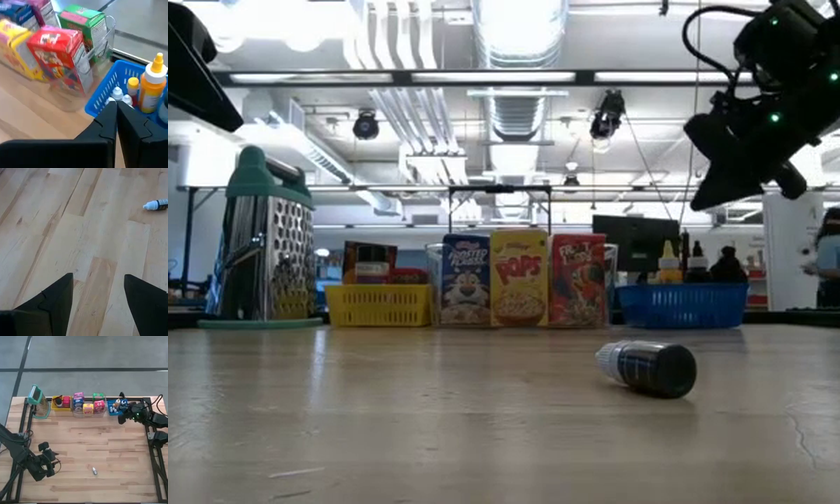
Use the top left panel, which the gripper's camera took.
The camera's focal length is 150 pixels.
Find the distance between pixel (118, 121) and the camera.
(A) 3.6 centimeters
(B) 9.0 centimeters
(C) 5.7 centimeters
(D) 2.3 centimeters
(B)
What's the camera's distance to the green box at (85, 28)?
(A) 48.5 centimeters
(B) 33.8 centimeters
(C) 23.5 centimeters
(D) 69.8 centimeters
(C)
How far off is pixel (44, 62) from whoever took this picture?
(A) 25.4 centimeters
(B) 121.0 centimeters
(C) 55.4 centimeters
(A)
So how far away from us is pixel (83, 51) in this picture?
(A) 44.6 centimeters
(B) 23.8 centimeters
(B)
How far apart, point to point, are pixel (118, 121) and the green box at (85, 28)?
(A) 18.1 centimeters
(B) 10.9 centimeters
(A)
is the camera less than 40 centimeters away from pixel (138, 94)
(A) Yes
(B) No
(A)
